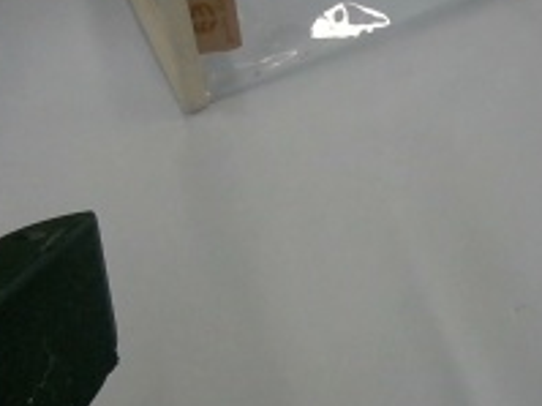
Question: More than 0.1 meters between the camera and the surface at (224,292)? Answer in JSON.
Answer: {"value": true}

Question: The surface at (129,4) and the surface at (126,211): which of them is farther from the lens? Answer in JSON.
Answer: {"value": "surface at (129,4)"}

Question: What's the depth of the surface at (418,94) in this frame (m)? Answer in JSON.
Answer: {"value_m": 0.248}

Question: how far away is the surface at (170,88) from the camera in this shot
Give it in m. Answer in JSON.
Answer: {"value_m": 0.274}

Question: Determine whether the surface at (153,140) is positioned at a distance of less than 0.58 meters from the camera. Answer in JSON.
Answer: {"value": true}

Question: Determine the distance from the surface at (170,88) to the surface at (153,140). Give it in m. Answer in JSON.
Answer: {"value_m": 0.027}

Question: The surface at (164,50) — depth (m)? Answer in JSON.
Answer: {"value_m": 0.278}

